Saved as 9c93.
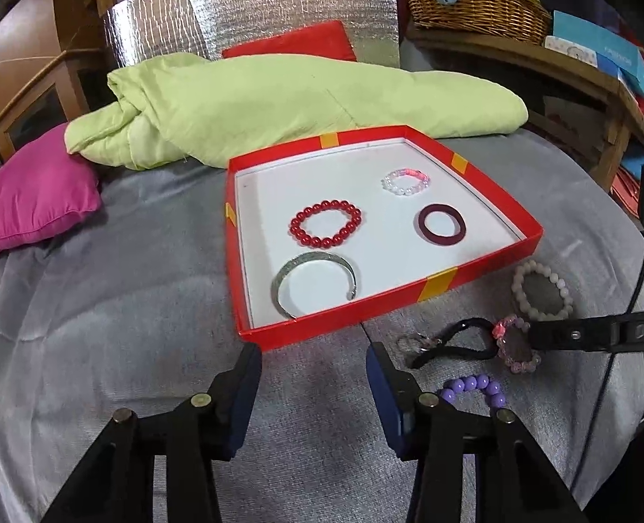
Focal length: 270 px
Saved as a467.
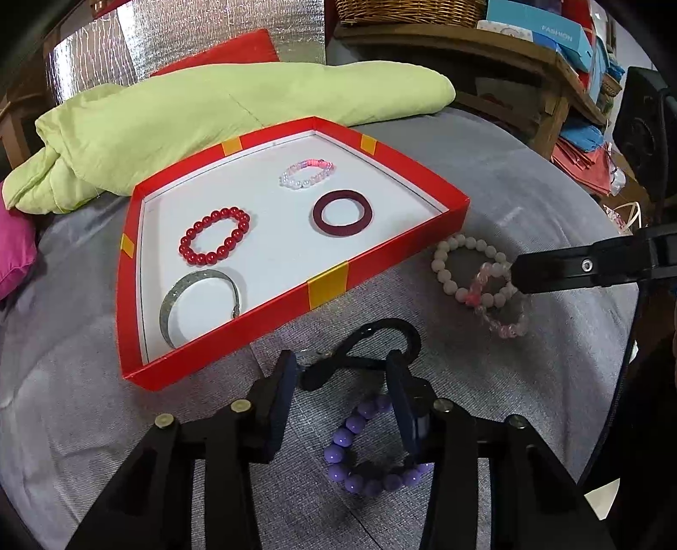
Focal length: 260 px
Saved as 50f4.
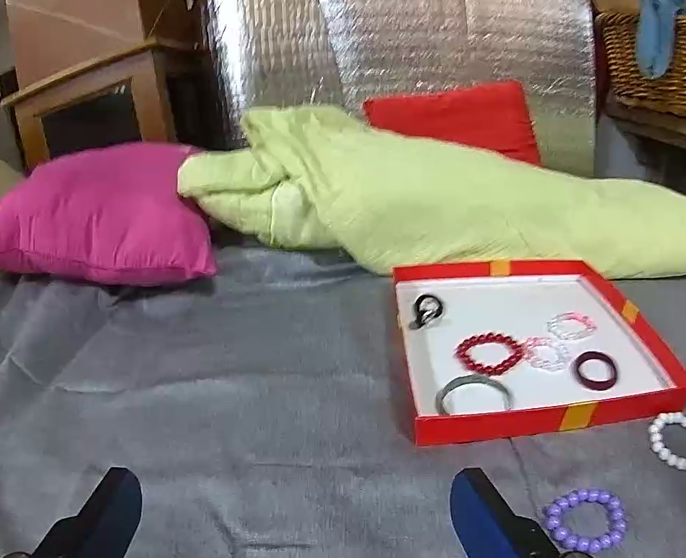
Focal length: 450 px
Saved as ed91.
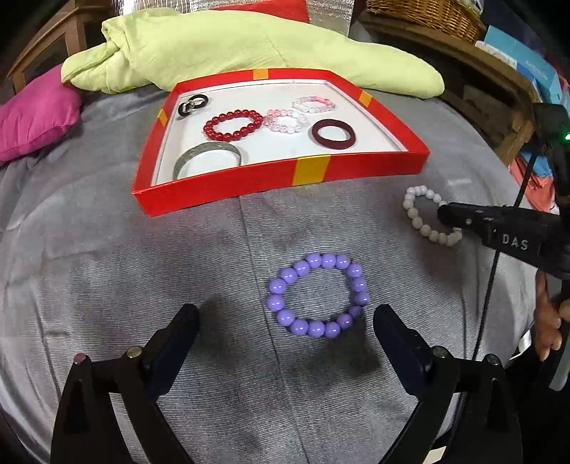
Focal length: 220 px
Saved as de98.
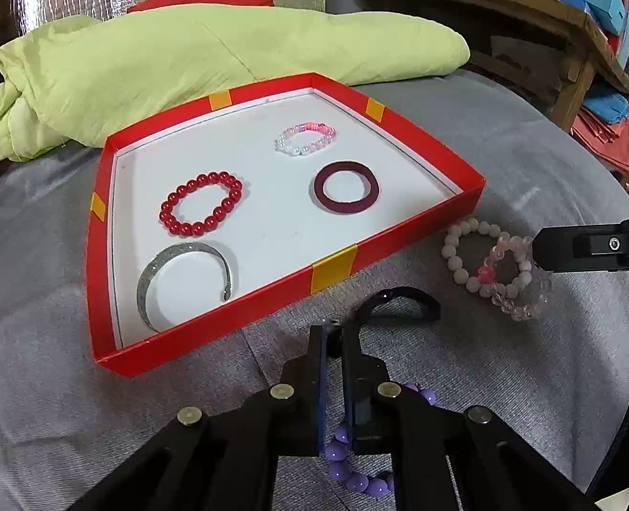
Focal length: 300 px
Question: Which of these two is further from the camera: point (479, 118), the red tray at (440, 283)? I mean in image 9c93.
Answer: Point (479, 118)

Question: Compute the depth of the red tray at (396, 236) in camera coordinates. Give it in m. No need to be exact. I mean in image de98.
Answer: Roughly 0.16 meters

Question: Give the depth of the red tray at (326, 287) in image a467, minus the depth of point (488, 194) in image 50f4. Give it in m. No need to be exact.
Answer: -0.41 meters

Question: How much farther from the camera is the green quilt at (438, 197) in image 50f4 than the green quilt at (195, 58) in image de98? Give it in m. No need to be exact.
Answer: 0.28 meters

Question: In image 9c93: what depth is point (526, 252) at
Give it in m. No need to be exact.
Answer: Roughly 0.19 meters

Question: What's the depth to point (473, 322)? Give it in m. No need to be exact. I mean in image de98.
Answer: Roughly 0.15 meters

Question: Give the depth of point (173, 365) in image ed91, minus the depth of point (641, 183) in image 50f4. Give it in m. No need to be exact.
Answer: -0.58 meters

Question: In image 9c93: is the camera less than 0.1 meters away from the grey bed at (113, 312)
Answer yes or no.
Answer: No

